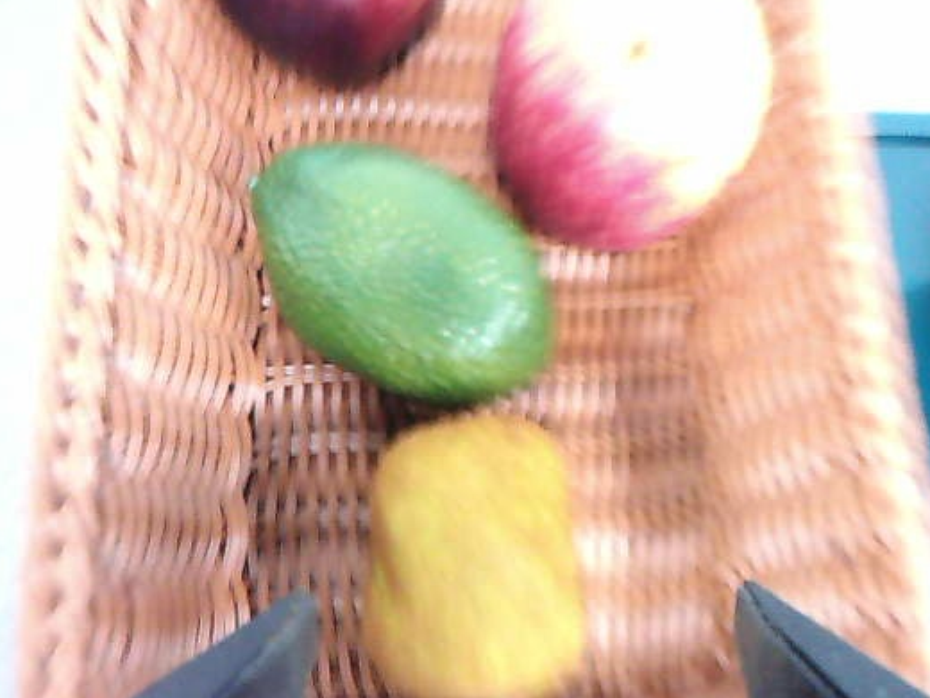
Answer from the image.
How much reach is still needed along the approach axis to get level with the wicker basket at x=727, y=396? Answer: 11.6 cm
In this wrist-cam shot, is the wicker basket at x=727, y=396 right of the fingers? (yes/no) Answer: Yes
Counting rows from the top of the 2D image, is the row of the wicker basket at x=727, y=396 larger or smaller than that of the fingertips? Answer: Smaller
